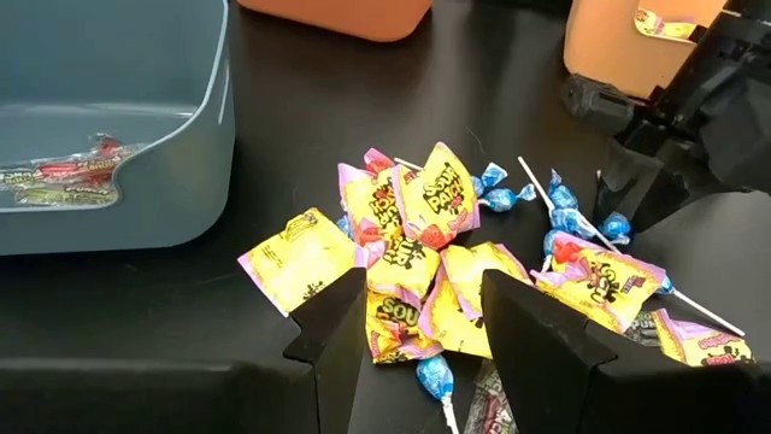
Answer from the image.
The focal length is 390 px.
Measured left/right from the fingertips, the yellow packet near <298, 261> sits 76mm to the left.
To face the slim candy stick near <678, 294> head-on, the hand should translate 205mm to the right and 94mm down.
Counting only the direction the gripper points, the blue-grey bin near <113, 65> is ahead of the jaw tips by 261mm.
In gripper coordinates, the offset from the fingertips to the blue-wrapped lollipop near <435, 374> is 18mm to the right, 116mm down and 97mm forward.
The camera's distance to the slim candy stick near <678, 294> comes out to 287mm.
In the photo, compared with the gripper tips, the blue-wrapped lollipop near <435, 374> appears lower.
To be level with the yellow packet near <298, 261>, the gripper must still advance 157mm.
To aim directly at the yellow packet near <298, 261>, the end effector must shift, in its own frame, down.
